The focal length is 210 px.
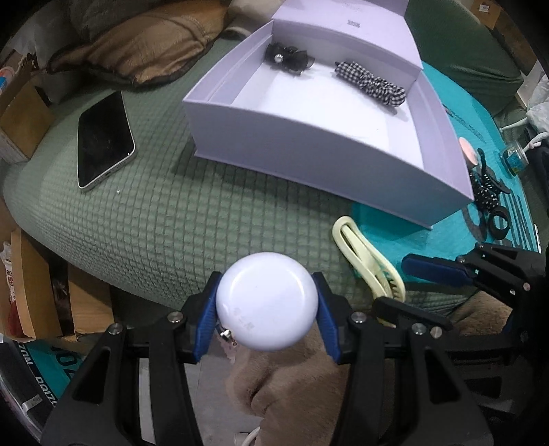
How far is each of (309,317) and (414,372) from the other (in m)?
0.057

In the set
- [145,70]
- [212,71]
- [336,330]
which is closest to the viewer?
[336,330]

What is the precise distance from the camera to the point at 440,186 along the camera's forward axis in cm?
11.3

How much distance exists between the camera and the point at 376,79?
0.197 m

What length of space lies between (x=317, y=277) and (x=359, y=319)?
4.0cm

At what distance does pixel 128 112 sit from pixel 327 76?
0.252m

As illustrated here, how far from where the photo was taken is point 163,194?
156 mm

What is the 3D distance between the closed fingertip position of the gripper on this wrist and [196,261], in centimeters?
5.8

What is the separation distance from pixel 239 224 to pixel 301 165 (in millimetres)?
62

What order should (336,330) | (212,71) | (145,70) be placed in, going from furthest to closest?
(145,70) > (212,71) > (336,330)

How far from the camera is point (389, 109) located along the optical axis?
204mm

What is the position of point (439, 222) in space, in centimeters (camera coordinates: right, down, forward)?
(17.5, -0.3, 16.6)

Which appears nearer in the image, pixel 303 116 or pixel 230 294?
pixel 230 294

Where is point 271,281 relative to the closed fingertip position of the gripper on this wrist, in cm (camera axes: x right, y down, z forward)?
(0.1, -0.8, -3.0)

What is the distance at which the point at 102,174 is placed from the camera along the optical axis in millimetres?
151

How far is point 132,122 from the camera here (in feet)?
0.591

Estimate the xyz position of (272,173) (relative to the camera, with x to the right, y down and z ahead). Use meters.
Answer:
(0.002, -0.042, 0.167)

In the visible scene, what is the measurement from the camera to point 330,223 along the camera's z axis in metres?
0.159

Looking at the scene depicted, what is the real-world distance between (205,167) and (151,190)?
5.0 centimetres

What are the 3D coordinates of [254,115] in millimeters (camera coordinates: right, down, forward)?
(-9, -67, 116)

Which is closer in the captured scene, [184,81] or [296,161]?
[296,161]

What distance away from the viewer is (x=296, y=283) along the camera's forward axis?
100mm

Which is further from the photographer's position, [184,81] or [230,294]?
[184,81]

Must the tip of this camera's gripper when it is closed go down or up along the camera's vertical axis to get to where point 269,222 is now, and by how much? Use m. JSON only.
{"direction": "up", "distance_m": 0.037}

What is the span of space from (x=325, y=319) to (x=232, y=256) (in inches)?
3.24

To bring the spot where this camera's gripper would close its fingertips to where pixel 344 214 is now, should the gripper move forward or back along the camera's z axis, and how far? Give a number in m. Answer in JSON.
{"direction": "forward", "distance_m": 0.032}

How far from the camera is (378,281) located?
0.460 feet
